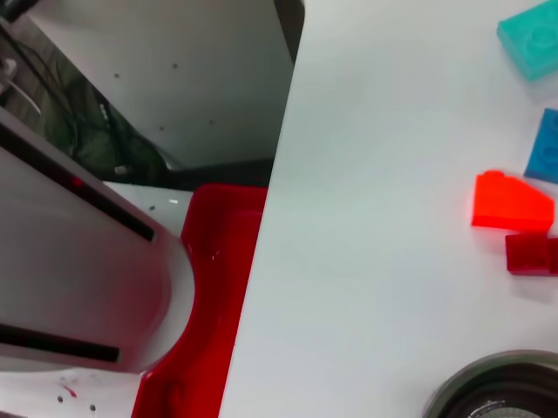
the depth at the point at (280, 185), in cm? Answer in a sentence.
Looking through the camera, the point at (280, 185) is about 26.9 cm away.
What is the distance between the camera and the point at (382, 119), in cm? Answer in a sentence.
The distance from the camera to the point at (382, 119) is 26.9 cm.
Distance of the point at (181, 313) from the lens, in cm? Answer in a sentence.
From the lens, the point at (181, 313) is about 66.4 cm away.
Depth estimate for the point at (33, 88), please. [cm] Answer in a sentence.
Measured from the camera, the point at (33, 88) is 123.4 cm away.
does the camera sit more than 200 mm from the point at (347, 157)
yes
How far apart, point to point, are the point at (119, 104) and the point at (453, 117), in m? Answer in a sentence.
Measured point to point, the point at (119, 104) and the point at (453, 117) are 0.774 m apart.
